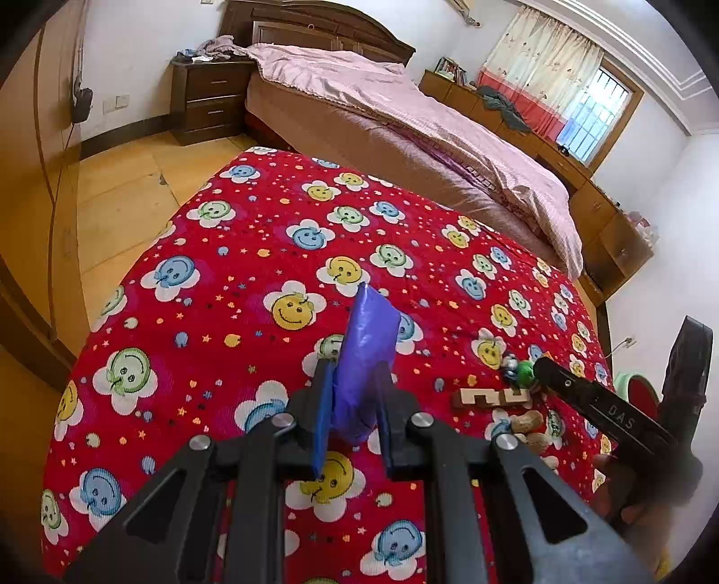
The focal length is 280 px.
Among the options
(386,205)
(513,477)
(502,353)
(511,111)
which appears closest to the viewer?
(513,477)

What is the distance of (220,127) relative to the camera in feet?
4.191

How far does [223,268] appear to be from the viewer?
0.173m

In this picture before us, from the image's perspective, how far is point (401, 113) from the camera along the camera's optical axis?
3.030 feet

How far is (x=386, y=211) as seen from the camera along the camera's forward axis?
0.287 meters

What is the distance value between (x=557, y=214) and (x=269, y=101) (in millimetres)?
1423

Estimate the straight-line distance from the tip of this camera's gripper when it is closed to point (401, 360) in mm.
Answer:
55

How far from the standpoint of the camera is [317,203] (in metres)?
0.254

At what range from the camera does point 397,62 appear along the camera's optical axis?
2.025 meters

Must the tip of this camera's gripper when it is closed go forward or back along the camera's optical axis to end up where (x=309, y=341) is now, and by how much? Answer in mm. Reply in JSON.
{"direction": "forward", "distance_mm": 32}

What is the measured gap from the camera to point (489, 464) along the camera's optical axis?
61 mm

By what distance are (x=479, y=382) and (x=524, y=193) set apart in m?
0.817

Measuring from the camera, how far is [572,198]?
2155 mm

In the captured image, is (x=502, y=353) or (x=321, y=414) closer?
(x=321, y=414)

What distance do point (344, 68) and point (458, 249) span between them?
1800 millimetres

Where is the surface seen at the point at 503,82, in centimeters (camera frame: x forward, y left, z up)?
(223.1, -179.3, 261.0)

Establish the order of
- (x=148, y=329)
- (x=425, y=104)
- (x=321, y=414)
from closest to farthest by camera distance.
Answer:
(x=321, y=414) < (x=148, y=329) < (x=425, y=104)

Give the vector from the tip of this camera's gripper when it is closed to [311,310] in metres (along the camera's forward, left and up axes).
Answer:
(0.048, 0.029, 0.026)

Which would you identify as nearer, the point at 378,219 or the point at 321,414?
the point at 321,414

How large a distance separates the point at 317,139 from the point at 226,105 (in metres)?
0.721

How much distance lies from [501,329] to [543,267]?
8.77 inches

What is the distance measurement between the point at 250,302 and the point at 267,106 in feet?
4.881

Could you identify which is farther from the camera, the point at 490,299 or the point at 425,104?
the point at 425,104

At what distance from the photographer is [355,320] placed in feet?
0.421

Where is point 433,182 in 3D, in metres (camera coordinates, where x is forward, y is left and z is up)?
(0.859, -0.261, 0.391)

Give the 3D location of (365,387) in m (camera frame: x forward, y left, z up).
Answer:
(0.118, -0.004, -0.040)

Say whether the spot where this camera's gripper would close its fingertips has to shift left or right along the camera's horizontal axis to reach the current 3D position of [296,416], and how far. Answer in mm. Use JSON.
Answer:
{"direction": "left", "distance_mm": 18}
